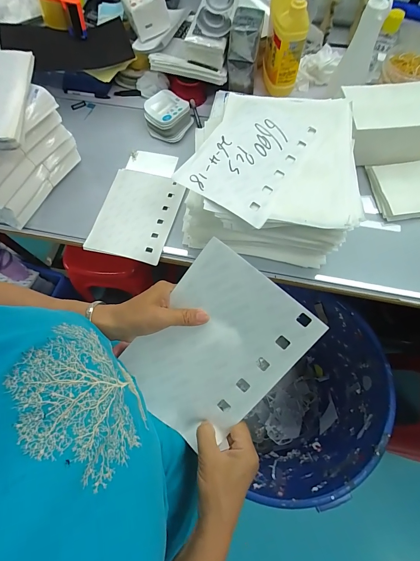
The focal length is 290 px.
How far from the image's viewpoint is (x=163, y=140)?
0.71m

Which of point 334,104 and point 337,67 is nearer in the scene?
point 334,104

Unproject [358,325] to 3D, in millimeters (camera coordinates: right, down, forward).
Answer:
(386, 117, 745)

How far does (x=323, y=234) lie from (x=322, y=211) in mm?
57

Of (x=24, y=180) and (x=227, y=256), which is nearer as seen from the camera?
(x=227, y=256)

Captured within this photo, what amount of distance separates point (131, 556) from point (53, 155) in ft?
2.28

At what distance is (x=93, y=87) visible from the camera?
0.73 meters

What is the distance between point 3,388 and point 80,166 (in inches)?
25.30

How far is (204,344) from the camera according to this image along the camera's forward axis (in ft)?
1.18

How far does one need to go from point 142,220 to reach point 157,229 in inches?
1.59

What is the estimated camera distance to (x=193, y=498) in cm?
35.2

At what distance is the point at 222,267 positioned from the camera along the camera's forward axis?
340 mm

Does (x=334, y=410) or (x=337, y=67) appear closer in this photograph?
(x=337, y=67)

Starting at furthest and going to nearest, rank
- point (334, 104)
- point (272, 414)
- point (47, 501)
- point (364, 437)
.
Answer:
point (272, 414), point (364, 437), point (334, 104), point (47, 501)

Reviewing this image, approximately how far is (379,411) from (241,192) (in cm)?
61.7

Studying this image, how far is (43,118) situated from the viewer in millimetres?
569

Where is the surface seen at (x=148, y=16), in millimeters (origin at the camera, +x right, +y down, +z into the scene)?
(-140, -598, 650)

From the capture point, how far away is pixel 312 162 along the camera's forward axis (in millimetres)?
472

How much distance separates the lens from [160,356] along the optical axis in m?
0.37

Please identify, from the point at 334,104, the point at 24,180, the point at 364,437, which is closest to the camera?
the point at 334,104

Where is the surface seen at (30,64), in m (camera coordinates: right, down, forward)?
(-0.332, -0.400, 0.531)

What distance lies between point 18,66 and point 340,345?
99.7cm

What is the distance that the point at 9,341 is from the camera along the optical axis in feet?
0.74
